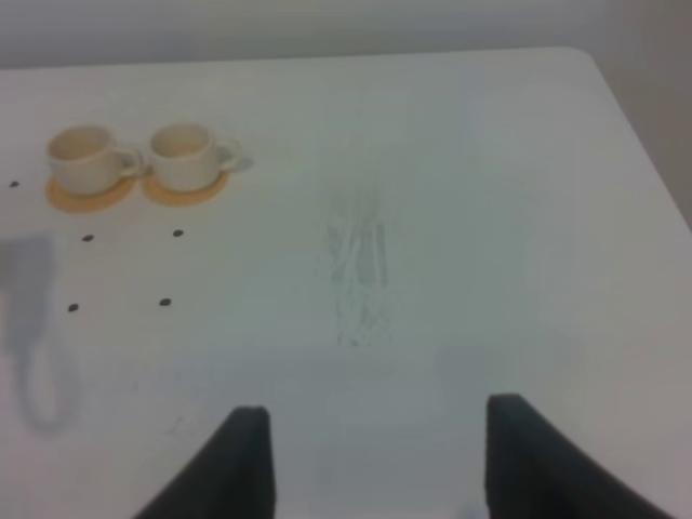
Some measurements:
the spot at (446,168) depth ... 48 cm.
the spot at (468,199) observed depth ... 46 cm.
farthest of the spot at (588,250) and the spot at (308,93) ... The spot at (308,93).
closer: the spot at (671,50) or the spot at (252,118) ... The spot at (252,118).
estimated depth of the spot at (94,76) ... 60 cm.
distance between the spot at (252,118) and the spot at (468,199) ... 20 cm.
